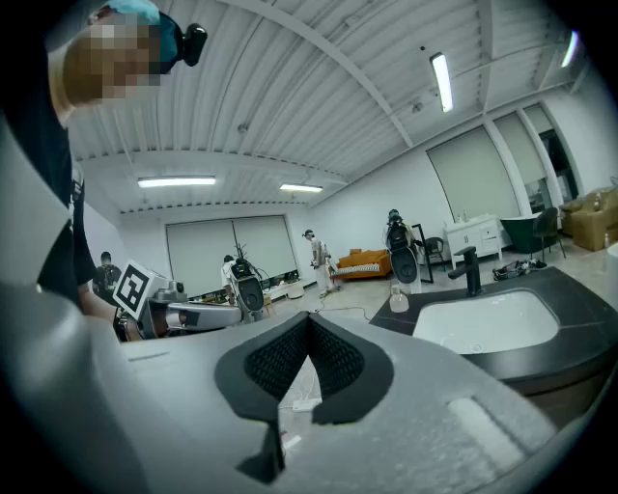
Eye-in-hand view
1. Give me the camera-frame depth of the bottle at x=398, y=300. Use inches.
Approx. 20.1 inches.
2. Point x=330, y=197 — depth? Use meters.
Approx. 4.508 meters.
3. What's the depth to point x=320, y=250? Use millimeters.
Approx. 3266 millimeters.
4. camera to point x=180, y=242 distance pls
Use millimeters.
Approx. 2863 millimeters.
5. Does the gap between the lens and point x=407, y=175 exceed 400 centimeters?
No.
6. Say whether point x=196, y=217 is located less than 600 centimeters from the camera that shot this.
Yes.
